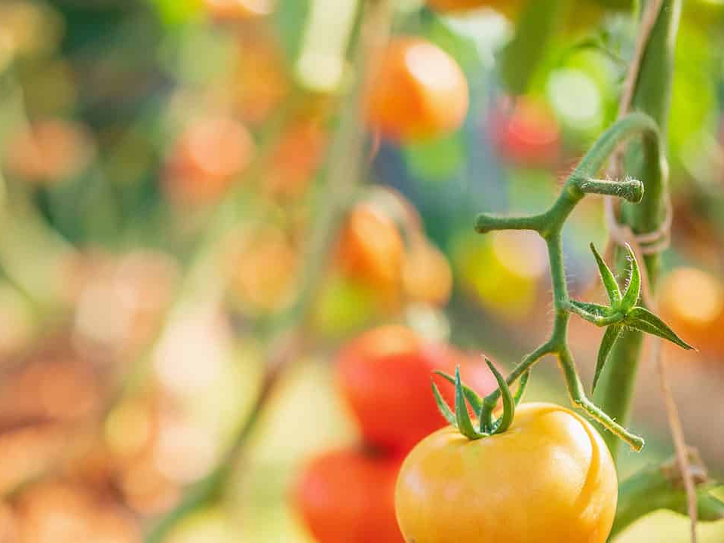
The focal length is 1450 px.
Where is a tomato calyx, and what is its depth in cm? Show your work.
Location: (621, 311)
Endpoints: (591, 245), (685, 348)
Apparent size = √((685 − 591)² + (348 − 245)²) = 139 px
Physical size ≈ 3.6 cm
Distance = focal length × physical size ÷ apparent size = 1450 × 3.6 ÷ 139 = 37.6 cm
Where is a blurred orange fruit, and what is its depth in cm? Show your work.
Location: (417, 91)
Endpoints: (408, 140), (427, 41)
Apparent size = √((427 − 408)² + (140 − 41)²) = 101 px
Physical size ≈ 5.4 cm
Distance = focal length × physical size ÷ apparent size = 1450 × 5.4 ÷ 101 = 77.5 cm
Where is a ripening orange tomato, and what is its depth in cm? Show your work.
Location: (510, 502)
Endpoints: (401, 529), (615, 477)
Apparent size = √((615 − 401)² + (529 − 477)²) = 220 px
Physical size ≈ 5.9 cm
Distance = focal length × physical size ÷ apparent size = 1450 × 5.9 ÷ 220 = 38.9 cm
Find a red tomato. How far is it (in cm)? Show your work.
Location: (401, 383)
Endpoints: (342, 392), (488, 372)
Apparent size = √((488 − 342)² + (392 − 372)²) = 147 px
Physical size ≈ 6.6 cm
Distance = focal length × physical size ÷ apparent size = 1450 × 6.6 ÷ 147 = 65.1 cm
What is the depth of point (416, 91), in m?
0.76
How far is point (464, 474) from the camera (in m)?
0.39
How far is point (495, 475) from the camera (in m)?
0.39
